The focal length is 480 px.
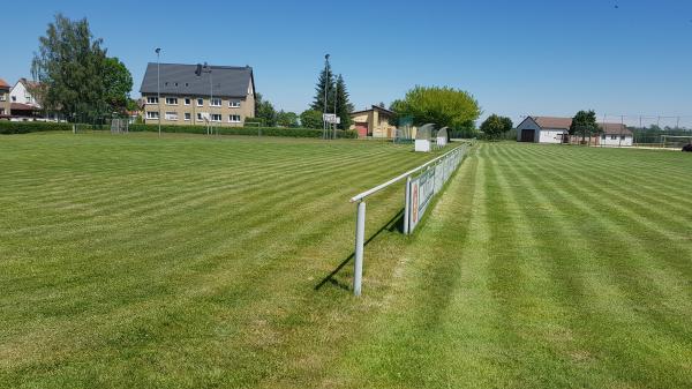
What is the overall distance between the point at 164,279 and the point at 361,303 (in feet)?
8.29

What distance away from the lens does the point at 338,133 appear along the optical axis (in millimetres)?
75875

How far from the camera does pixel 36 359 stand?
4.00m

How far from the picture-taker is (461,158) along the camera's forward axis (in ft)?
102

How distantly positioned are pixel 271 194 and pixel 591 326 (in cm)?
955

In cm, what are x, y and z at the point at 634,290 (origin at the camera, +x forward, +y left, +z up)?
(622, -371, -123)

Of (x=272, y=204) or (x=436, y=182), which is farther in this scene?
(x=436, y=182)

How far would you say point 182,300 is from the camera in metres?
5.41

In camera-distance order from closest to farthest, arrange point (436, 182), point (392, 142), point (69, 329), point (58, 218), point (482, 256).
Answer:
point (69, 329), point (482, 256), point (58, 218), point (436, 182), point (392, 142)

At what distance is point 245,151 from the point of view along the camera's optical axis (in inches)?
1217

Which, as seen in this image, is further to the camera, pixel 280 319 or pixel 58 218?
pixel 58 218

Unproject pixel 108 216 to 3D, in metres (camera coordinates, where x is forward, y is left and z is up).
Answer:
(9.79, 4.79, -0.44)

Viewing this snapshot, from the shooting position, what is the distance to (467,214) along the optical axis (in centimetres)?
1157

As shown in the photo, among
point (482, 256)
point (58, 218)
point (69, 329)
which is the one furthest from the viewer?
point (58, 218)

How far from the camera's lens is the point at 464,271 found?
22.6 feet

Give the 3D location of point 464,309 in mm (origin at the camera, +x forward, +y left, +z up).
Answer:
(5426, -1325, -1292)

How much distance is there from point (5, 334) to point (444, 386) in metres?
3.95

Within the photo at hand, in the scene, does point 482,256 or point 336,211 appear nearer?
point 482,256

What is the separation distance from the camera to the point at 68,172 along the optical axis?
1680 centimetres

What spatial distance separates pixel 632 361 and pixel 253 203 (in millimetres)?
8947

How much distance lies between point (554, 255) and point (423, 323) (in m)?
3.88

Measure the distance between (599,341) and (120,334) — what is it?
4.59 metres

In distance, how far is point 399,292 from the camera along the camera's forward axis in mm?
5961
